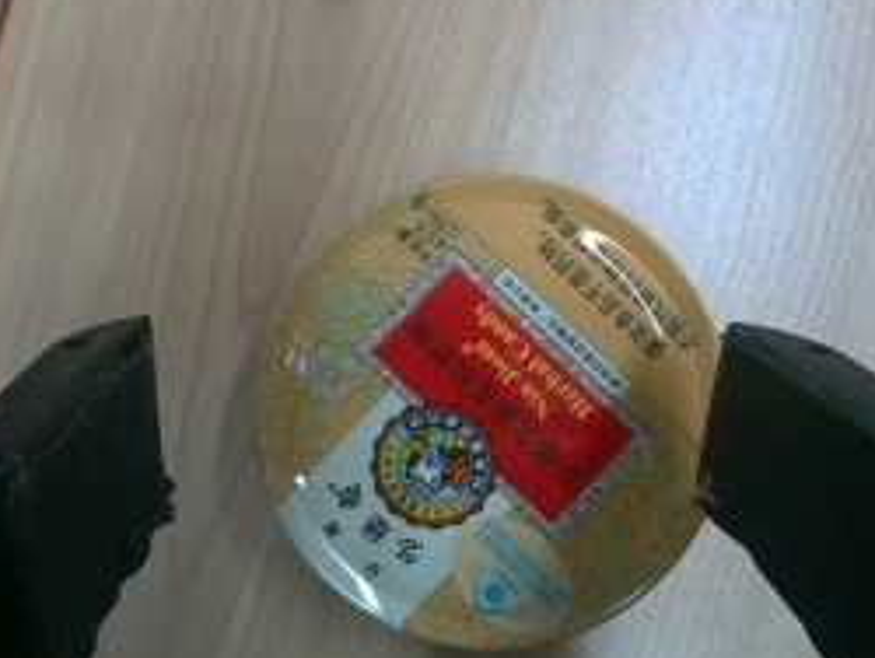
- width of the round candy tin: 2.5 in
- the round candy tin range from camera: 4.4 in
